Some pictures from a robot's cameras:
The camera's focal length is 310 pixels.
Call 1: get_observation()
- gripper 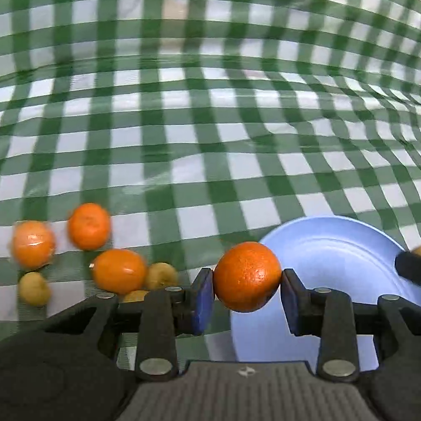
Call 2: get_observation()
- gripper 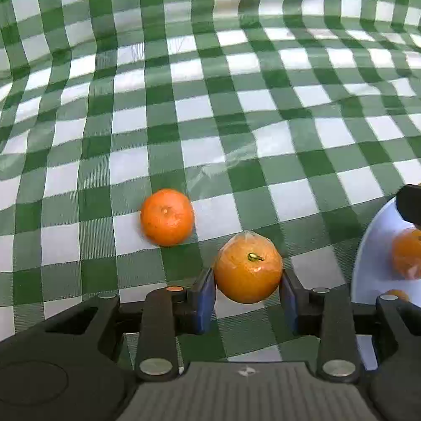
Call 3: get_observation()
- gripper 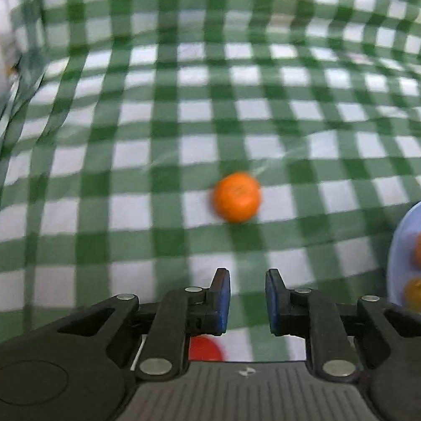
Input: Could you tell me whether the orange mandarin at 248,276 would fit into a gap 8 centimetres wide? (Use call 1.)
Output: Yes.
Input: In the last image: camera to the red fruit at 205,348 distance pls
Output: Somewhere near 18.0 centimetres.
